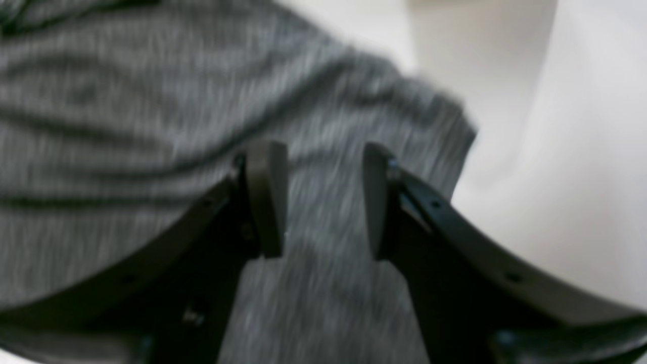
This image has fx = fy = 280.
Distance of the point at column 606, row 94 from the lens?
Roughly 236 mm
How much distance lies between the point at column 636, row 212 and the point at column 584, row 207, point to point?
Roughly 50 mm
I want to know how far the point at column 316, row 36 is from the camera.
Roughly 198 mm
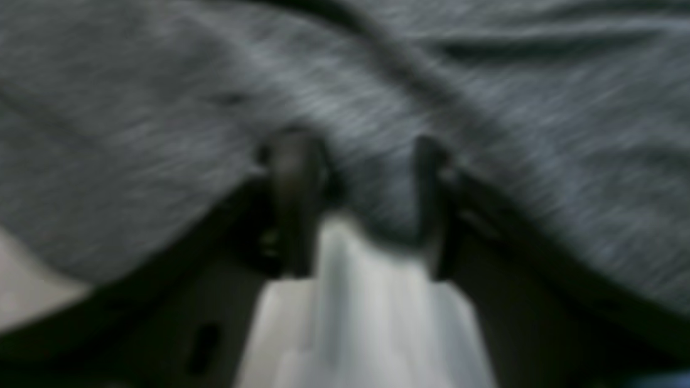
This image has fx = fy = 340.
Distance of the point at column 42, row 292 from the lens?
Roughly 130 mm
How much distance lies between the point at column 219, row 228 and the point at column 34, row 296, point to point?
Roughly 108 mm
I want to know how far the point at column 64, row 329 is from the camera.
Roughly 52 mm
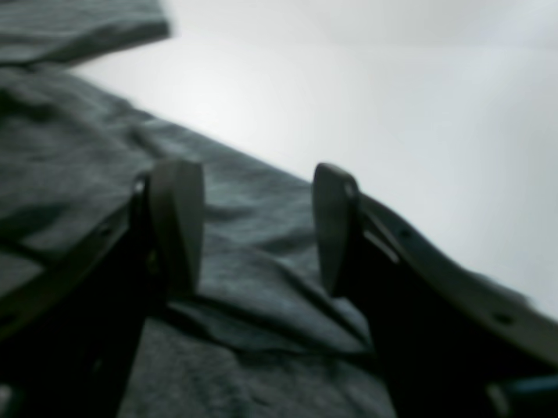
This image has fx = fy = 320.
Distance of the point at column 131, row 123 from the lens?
Roughly 213 mm
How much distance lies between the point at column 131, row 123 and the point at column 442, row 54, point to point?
Roughly 256 mm
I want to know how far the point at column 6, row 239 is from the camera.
Roughly 172 mm
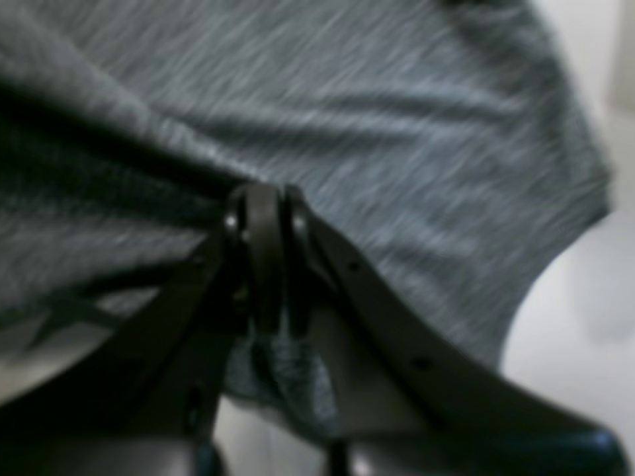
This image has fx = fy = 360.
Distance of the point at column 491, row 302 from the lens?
Roughly 204 mm
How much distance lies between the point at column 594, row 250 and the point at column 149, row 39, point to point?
Roughly 289 mm
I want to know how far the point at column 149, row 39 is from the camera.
Roughly 158 mm
